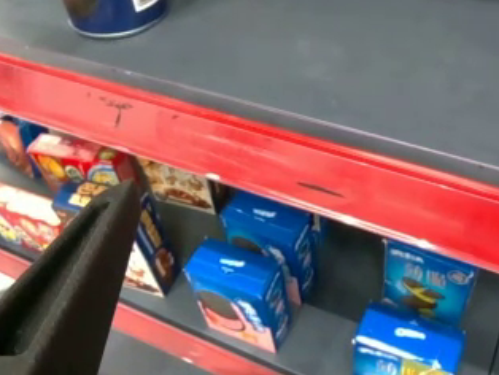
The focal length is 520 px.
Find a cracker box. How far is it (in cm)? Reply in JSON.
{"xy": [235, 277], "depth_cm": 53.8}
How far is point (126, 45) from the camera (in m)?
0.323
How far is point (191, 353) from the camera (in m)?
0.649
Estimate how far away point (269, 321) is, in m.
0.555
